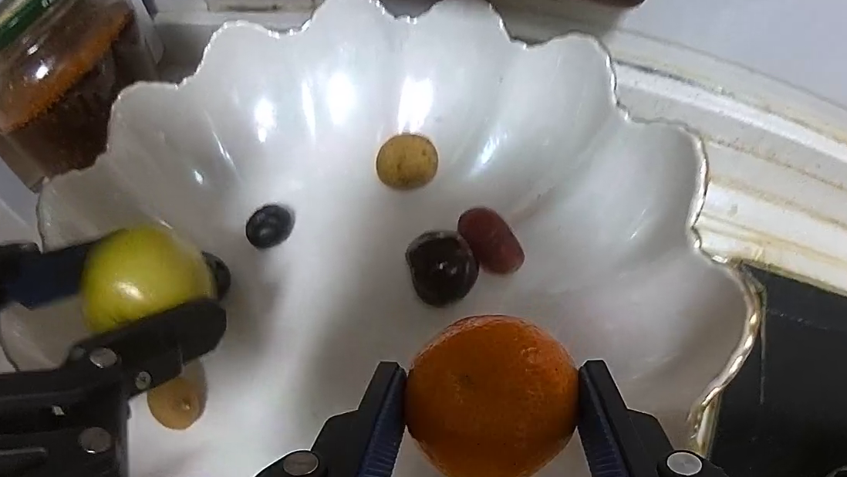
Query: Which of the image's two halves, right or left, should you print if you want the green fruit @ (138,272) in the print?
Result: Left
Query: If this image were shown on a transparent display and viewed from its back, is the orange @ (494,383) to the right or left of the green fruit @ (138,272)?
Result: Left
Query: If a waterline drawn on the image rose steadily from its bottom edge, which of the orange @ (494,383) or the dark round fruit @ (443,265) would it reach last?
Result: The dark round fruit
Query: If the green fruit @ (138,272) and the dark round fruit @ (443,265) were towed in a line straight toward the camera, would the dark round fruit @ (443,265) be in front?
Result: No
